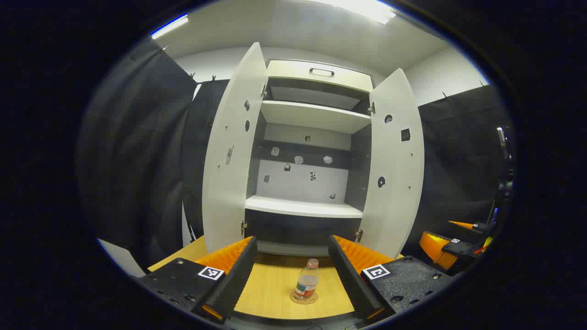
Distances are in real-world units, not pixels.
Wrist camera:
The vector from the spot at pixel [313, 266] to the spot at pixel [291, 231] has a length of 394 mm.
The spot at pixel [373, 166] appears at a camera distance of 515 mm.
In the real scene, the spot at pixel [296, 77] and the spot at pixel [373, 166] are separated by 527 mm, point to point.
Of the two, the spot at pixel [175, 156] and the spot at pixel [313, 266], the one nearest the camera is the spot at pixel [313, 266].
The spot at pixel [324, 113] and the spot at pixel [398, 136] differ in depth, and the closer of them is the spot at pixel [398, 136].
